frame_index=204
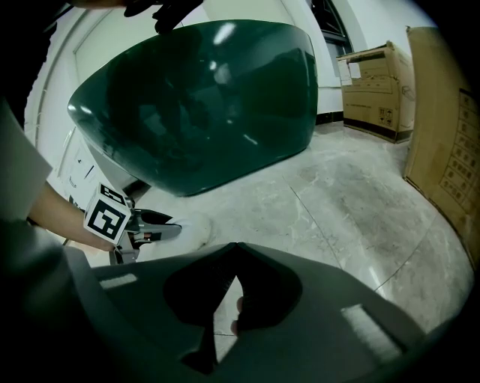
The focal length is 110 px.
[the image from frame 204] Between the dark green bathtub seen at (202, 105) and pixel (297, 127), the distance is thirty-four centimetres.
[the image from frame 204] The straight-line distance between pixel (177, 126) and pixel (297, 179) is forty centimetres.
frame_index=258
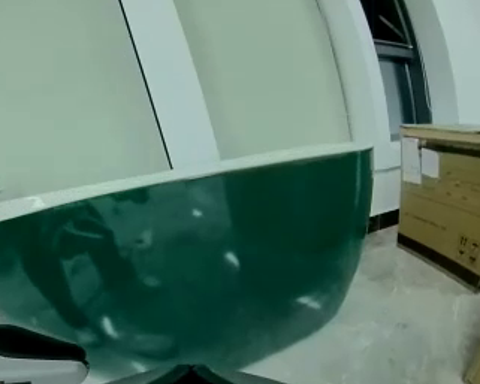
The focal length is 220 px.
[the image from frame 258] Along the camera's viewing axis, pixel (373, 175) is fifty-four centimetres out.
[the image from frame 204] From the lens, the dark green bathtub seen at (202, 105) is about twenty-five centimetres away.
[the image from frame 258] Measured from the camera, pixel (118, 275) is twenty-nine centimetres away.
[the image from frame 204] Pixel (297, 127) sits thirty-seven centimetres from the camera.
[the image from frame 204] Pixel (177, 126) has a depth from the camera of twenty-seven centimetres.
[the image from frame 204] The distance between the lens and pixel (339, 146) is forty-two centimetres.
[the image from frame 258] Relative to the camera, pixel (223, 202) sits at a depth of thirty-five centimetres.
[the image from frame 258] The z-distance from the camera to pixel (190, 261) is thirty-four centimetres.
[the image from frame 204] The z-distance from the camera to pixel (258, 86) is twenty-five centimetres.
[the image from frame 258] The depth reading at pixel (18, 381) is seven centimetres.
